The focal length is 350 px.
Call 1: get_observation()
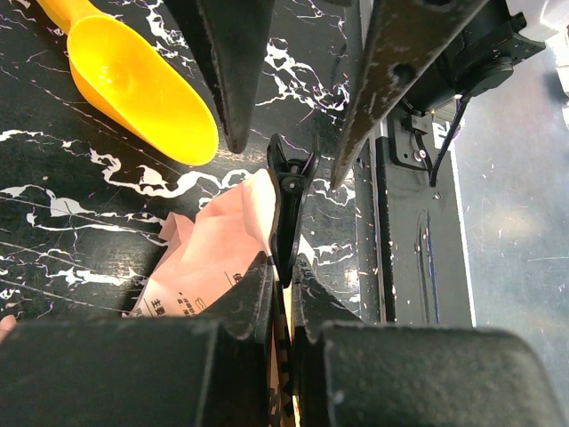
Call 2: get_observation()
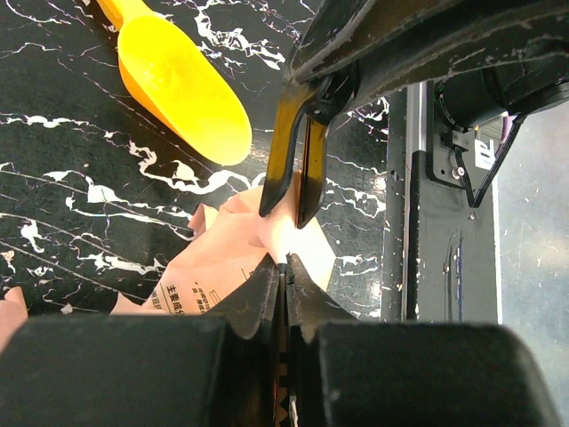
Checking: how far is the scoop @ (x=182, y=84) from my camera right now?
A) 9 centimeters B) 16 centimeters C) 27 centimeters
C
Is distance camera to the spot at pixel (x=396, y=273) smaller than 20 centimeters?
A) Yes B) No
B
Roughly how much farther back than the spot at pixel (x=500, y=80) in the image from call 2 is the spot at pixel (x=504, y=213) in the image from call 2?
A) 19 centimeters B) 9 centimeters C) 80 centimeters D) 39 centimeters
B
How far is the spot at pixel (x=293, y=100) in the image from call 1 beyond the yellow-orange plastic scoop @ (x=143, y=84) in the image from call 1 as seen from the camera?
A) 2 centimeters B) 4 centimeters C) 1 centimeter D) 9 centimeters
D
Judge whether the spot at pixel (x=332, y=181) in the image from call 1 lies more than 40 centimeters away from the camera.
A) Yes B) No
B
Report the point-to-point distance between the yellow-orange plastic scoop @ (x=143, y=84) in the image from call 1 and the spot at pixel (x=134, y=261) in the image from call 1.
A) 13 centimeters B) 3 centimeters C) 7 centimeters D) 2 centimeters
A
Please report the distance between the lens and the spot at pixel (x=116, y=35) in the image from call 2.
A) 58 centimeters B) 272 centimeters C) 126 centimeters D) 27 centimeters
D
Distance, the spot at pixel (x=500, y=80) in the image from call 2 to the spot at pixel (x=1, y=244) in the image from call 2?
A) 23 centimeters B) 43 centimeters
B
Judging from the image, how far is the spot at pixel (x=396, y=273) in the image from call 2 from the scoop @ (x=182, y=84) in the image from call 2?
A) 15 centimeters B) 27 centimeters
B
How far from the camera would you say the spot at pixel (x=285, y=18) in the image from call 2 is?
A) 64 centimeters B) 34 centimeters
B
